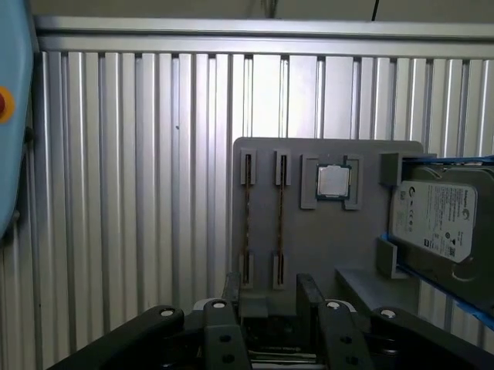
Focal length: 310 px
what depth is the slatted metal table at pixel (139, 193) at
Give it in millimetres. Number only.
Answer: 336
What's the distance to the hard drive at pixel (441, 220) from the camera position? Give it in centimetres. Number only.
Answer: 24.6
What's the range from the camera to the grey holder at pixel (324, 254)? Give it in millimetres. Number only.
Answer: 336
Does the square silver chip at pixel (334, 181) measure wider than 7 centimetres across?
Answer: No.
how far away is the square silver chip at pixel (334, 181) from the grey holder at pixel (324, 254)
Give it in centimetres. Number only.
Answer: 8.2
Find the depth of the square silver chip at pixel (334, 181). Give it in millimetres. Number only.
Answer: 318
